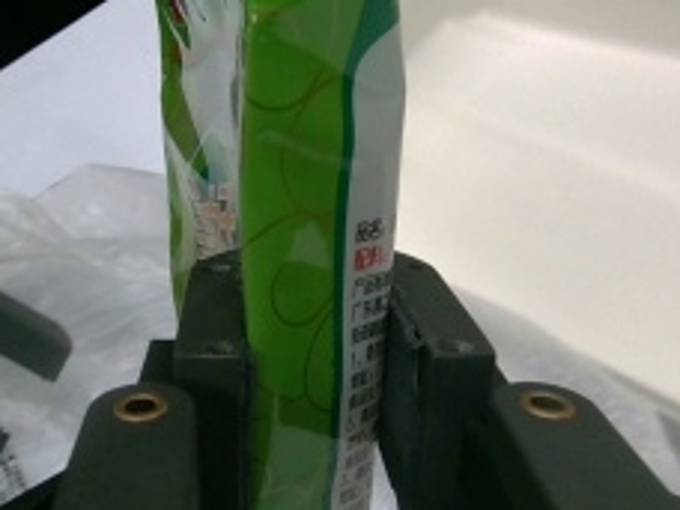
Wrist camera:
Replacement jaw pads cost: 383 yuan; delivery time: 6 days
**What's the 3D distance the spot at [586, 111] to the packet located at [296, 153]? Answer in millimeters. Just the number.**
301

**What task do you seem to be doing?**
Picking up or moving a package

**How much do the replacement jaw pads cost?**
The replacement jaw pads cost 383 yuan.

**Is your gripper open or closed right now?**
Your gripper is closed around something, with its jaws held apart by it.

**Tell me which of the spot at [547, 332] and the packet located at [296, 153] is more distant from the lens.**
spot at [547, 332]

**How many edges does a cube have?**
Twelve edges

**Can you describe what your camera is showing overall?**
A shiny green and white package with Chinese text stands upright between two dark gripper jaws. Clear crumpled plastic lies behind it on the left, and a smooth off-white surface fills the right side.

